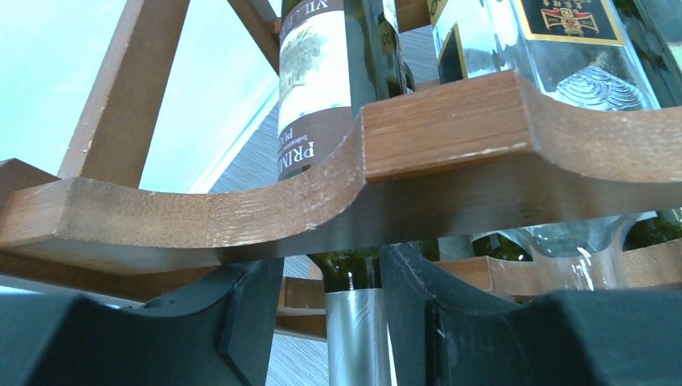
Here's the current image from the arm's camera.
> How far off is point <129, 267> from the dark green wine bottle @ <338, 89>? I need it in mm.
112
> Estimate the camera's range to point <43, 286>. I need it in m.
0.093
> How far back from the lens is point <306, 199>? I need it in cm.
7.9
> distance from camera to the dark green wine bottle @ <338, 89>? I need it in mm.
162
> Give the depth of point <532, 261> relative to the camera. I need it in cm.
15.1
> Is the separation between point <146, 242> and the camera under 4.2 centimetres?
No
